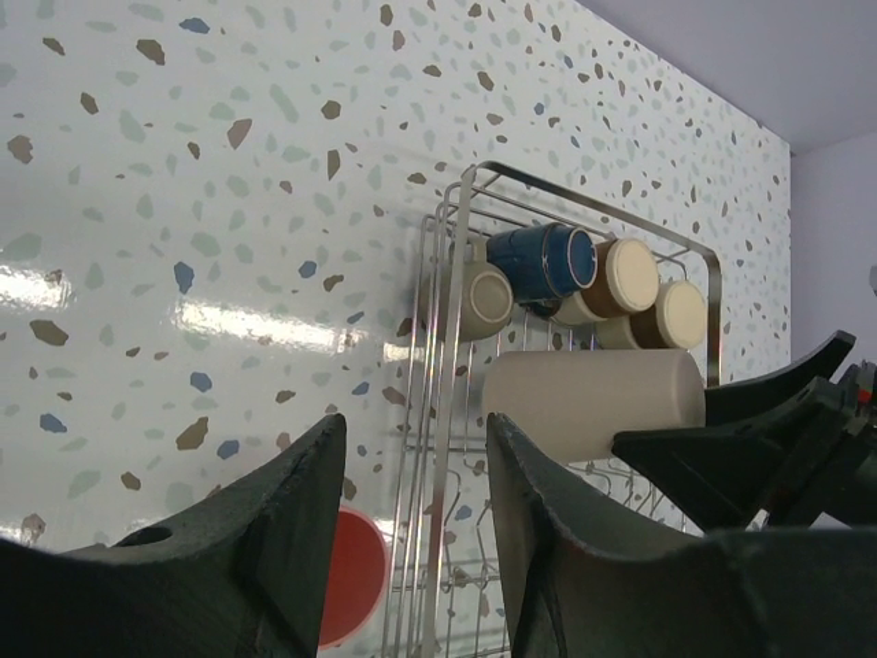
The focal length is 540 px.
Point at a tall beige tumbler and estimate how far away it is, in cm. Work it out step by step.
Pixel: (570, 400)
Opposite edges: (483, 408), (704, 405)
Size in the image = sqrt((704 - 483)^2 + (408 - 405)^2) = 221 px
True size ≈ 14.3 cm
Distance from the camera = focal length * true size / size in the image = 540 * 14.3 / 221 = 34.9 cm
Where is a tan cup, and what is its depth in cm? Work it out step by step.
Pixel: (625, 284)
Opposite edges: (596, 250), (611, 317)
Size in the image = sqrt((611 - 596)^2 + (317 - 250)^2) = 69 px
True size ≈ 6.0 cm
Distance from the camera = focal length * true size / size in the image = 540 * 6.0 / 69 = 47.0 cm
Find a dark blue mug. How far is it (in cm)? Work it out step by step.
Pixel: (546, 261)
Opposite edges: (537, 227), (548, 297)
Size in the image = sqrt((548 - 537)^2 + (297 - 227)^2) = 71 px
True size ≈ 5.8 cm
Distance from the camera = focal length * true size / size in the image = 540 * 5.8 / 71 = 44.1 cm
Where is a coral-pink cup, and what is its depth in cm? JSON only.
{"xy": [361, 555], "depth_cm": 33.2}
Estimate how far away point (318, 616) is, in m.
0.11
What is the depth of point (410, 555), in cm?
44.6
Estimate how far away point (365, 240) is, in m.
0.44
